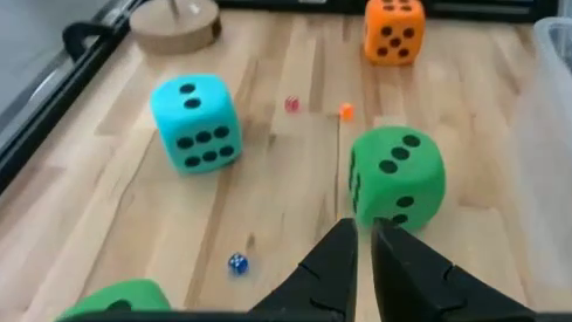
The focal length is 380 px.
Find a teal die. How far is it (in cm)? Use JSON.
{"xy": [193, 109], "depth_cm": 38.4}
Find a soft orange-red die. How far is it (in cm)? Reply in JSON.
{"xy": [393, 15], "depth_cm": 53.2}
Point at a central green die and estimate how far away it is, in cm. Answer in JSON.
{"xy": [395, 171], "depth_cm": 33.6}
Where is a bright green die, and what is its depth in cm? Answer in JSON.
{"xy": [133, 295], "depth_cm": 25.2}
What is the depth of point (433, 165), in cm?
34.3
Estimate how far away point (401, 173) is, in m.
0.335
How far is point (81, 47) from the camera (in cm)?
58.1
